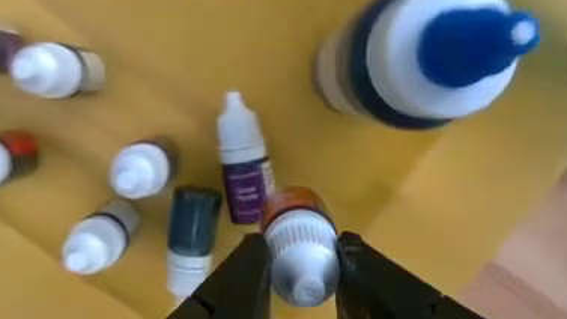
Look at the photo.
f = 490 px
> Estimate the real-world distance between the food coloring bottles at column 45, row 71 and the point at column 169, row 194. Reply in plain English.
Roughly 0.068 m in a straight line.
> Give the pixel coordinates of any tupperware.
I can't tell, because I don't see any tupperware.
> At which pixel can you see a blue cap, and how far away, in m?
column 432, row 48, 0.091 m
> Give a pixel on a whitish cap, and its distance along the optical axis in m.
column 300, row 267, 0.093 m
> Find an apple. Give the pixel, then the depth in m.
I can't answer that: there isn't an apple in the photo.
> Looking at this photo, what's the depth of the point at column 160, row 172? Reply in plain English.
0.163 m, roughly.
